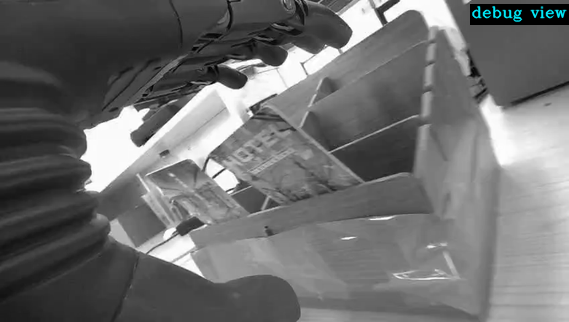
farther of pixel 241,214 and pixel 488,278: pixel 241,214
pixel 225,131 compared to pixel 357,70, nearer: pixel 357,70
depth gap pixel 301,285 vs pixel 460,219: 5.9 centimetres
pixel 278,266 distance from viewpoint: 17.8 centimetres
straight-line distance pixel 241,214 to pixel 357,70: 16.1 centimetres
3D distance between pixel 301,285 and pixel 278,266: 1.8 centimetres
